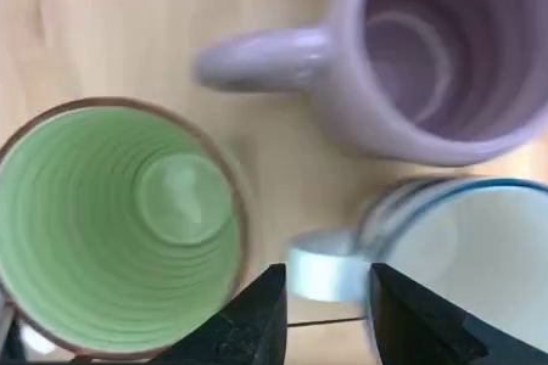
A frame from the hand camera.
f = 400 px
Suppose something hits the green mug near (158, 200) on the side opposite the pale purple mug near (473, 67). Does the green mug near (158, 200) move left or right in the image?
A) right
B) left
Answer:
A
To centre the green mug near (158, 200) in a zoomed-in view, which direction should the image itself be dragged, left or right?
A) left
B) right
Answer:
B
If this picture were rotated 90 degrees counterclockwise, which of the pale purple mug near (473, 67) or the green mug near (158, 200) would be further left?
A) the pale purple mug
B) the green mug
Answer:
A
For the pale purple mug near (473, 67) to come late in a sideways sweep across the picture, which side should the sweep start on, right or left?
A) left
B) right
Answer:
A
